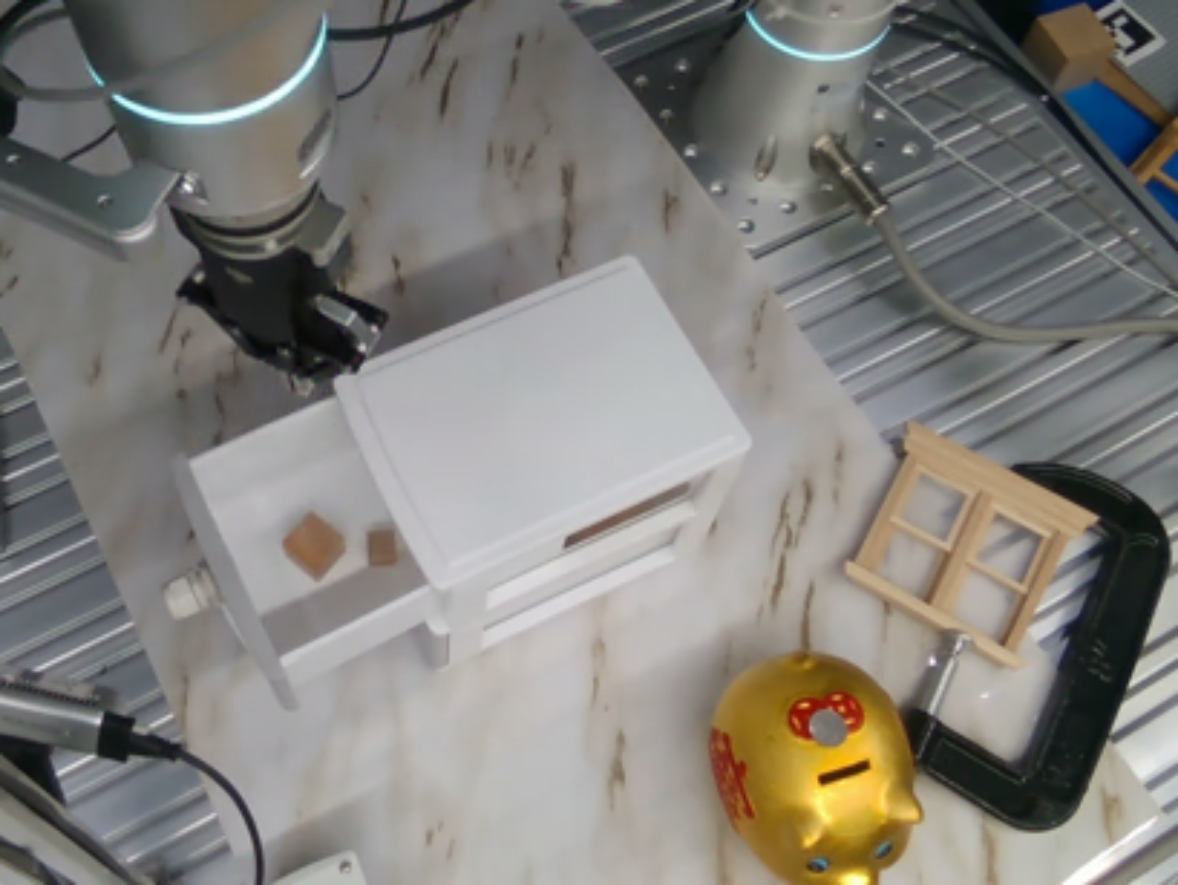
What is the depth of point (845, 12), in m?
1.034
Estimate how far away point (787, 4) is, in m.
1.045
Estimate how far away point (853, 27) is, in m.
1.050
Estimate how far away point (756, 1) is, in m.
1.077
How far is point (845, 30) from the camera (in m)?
1.051
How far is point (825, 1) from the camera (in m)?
1.025
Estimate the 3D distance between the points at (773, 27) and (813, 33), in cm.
3.4
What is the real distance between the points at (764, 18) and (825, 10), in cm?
5.7
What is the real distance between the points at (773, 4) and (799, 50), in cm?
4.5
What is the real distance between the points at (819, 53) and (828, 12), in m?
0.045
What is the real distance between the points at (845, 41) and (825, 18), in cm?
3.5
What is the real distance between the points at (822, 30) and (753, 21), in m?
0.064
